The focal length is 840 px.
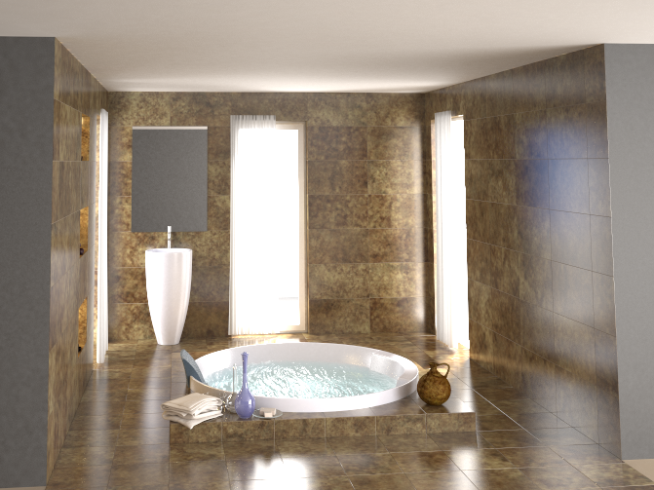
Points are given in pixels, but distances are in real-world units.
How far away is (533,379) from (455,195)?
8.72 ft

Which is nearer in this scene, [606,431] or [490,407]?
[606,431]

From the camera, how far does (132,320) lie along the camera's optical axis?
28.4ft

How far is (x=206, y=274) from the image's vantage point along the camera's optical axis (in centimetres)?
874

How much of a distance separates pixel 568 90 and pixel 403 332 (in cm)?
400

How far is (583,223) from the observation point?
569cm

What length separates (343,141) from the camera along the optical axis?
886 centimetres

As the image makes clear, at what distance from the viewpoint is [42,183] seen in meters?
4.71

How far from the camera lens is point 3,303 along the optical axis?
15.6 feet

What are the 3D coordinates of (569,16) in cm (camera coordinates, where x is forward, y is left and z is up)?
(420, -123, 115)

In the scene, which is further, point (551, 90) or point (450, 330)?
point (450, 330)

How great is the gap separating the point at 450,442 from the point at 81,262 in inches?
113

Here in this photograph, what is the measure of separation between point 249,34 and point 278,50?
706 mm

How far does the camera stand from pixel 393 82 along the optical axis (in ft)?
25.3

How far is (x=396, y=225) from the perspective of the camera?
9.05m

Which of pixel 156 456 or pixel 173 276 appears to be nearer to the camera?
pixel 156 456

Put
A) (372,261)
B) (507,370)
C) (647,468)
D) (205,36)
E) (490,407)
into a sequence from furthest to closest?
(372,261), (507,370), (490,407), (647,468), (205,36)

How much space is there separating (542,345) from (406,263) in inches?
110

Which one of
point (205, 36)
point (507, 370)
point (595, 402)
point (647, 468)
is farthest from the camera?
point (507, 370)

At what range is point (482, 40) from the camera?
5.03 metres

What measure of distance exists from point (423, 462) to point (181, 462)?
4.69 feet

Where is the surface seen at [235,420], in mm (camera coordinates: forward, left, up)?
(5684, 595, -1100)

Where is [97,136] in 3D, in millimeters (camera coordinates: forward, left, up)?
(8219, 2277, 1057)
